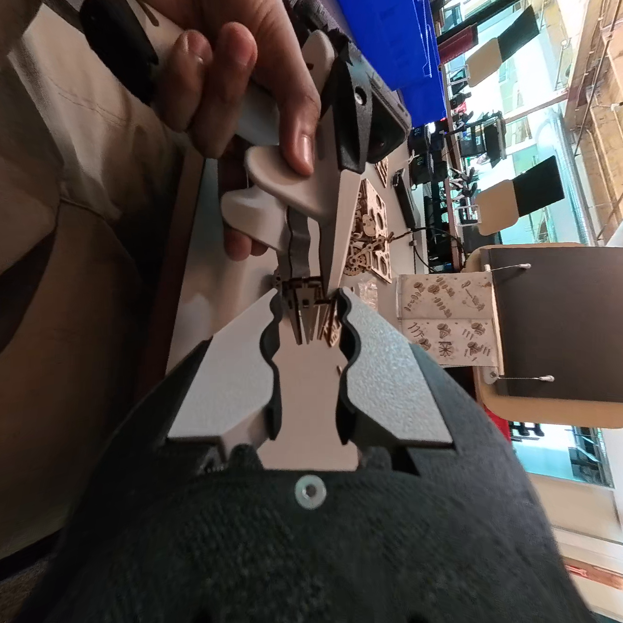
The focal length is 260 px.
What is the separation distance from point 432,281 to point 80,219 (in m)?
0.51

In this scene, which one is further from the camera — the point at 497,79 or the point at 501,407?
the point at 497,79

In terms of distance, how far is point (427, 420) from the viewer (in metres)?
0.07

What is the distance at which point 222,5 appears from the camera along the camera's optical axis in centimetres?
12.0

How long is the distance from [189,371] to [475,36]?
4.402ft

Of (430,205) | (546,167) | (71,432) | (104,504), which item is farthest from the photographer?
(430,205)

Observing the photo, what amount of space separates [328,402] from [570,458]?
7.25 meters

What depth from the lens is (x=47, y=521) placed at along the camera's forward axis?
7.44 inches

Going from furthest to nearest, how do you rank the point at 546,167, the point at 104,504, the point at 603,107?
1. the point at 603,107
2. the point at 546,167
3. the point at 104,504

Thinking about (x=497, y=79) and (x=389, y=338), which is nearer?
(x=389, y=338)

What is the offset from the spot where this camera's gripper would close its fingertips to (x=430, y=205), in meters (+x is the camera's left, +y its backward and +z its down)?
(-0.986, -2.009, -0.859)

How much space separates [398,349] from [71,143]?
25.0 centimetres

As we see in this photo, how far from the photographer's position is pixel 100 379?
0.19 metres

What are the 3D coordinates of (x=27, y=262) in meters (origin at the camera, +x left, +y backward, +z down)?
(0.153, -0.141, -0.026)

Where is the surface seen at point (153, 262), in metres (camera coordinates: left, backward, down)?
(0.155, -0.256, -0.048)

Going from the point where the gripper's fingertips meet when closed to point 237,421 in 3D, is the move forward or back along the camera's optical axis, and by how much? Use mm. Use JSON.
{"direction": "back", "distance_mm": 87}

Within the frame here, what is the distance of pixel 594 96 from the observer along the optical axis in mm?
4910

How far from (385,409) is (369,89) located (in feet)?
0.52

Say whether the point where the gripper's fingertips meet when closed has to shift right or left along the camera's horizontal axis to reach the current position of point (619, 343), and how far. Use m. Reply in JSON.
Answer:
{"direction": "right", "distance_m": 0.537}

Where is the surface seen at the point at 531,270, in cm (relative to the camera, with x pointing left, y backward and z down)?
(-42.8, -50.7, -8.0)

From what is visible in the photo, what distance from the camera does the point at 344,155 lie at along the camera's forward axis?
0.13 m

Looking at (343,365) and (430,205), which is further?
(430,205)

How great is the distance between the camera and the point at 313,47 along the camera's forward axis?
147 mm

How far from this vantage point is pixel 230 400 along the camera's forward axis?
72 millimetres

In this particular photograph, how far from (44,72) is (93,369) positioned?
203 mm

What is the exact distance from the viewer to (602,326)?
18.36 inches

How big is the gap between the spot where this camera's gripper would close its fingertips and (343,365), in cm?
18.1
